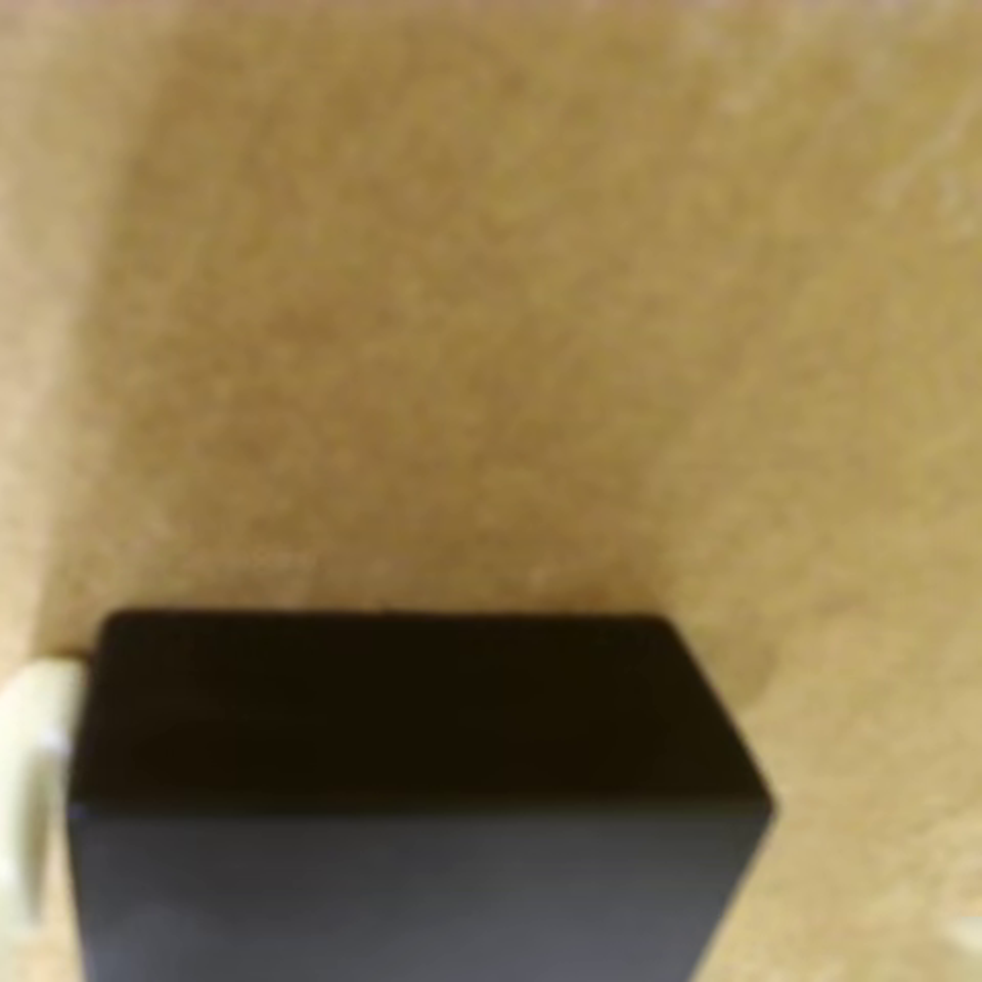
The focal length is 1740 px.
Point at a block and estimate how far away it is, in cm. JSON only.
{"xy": [410, 796], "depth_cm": 9.4}
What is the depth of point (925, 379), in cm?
10.3
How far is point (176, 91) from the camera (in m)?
0.088
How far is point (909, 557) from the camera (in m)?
0.111
